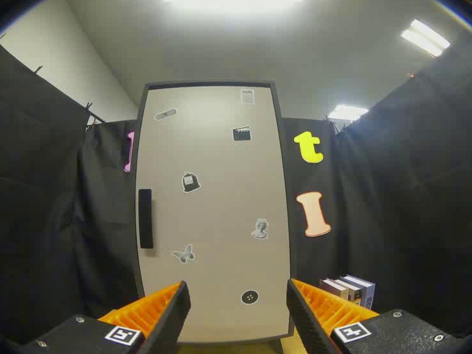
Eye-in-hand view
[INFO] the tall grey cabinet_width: 0.335 m.
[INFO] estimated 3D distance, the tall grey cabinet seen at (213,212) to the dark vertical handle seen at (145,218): 0.149 m.
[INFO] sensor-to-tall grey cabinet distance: 0.452 m.
